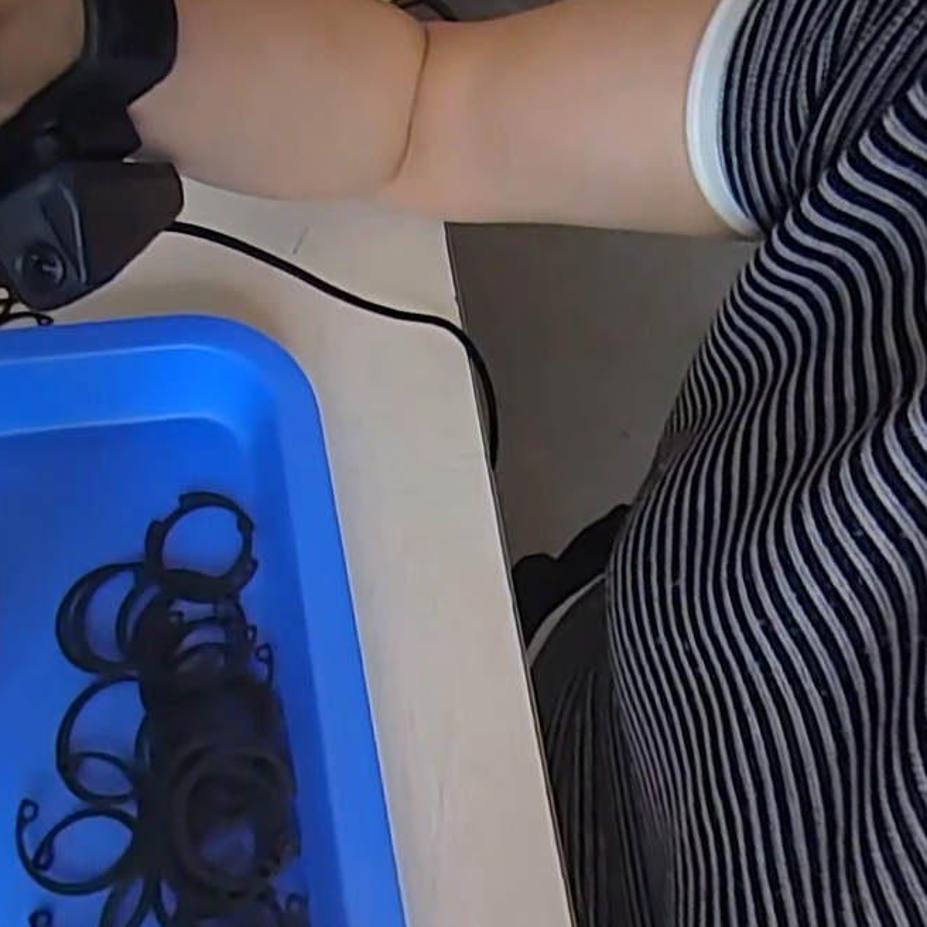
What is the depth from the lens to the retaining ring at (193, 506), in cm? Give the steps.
Edges: (143, 558), (256, 558)
Actual size parallel to the image plane ≈ 3.8 cm
Size in pixels = 256 - 143 = 113 px
Focal length ≈ 900 px
Depth = focal length · actual size / size in pixels = 900 · 3.8 / 113 = 30.3 cm
